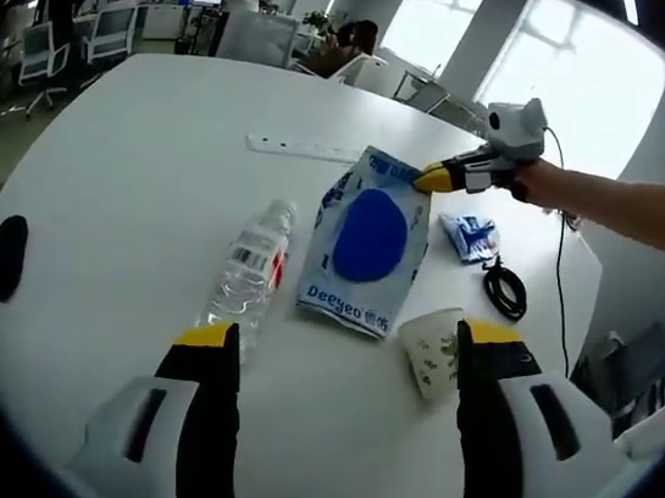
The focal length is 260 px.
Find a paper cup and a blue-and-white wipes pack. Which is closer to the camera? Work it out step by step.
Paper cup: pixel (433, 348), depth ≈ 20.1 cm
Blue-and-white wipes pack: pixel (367, 241), depth ≈ 27.9 cm
Comparison: 20.1 < 27.9
Closer to the camera: paper cup
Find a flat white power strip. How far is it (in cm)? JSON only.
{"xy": [309, 148], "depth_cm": 46.5}
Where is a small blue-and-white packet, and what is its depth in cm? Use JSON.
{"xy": [470, 236], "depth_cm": 43.0}
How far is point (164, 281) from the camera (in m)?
0.189
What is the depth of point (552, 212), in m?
1.083
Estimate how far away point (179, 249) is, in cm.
22.0
